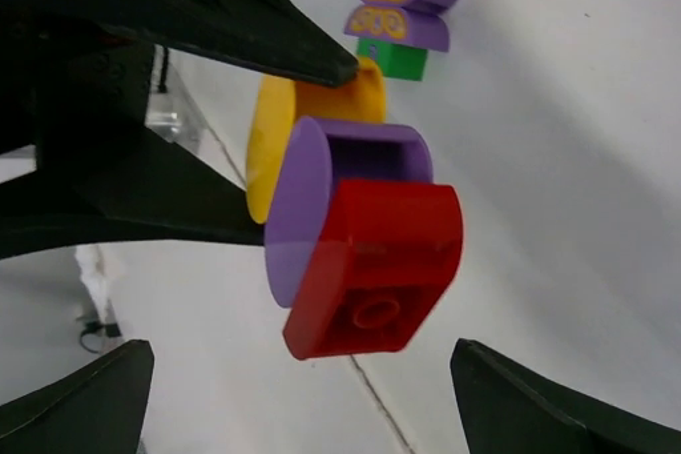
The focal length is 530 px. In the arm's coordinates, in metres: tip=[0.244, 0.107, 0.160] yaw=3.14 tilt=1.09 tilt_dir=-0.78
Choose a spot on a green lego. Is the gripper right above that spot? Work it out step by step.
Green lego: at (399, 60)
Going straight down, the gripper lands at: (306, 354)
Error right in the image ≈ -0.117 m (measured in the arm's xy plane; from this camera angle, the point appears right of the landing spot)
Error up in the image ≈ 0.121 m
Image right, in the arm's axes = (cos(yaw), sin(yaw)) = (cos(3.14), sin(3.14)) = (-1.000, 0.002)
Image up, in the arm's axes = (-sin(yaw), cos(yaw)) = (-0.002, -1.000)
Move = error right * image right + error up * image up = -0.117 * (-1.000, 0.002) + 0.121 * (-0.002, -1.000) = (0.117, -0.121) m
New position = tip + move = (0.244, 0.107) + (0.117, -0.121) = (0.361, -0.014) m
Length of the move = sqrt(0.117^2 + (-0.121)^2) = 0.168 m
Lined up (within 0.02 m)? 0.168 >= 0.02, so no
